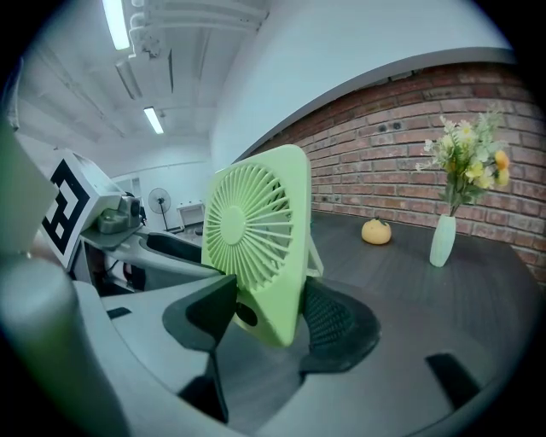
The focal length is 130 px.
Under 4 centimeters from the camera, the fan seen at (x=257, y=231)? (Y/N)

N.

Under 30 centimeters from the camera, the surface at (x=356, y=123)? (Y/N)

N.

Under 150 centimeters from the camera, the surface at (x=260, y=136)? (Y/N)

Y.

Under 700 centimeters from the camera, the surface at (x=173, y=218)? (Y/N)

Y.

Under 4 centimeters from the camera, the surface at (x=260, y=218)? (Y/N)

N.

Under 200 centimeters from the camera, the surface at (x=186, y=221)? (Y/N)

N.

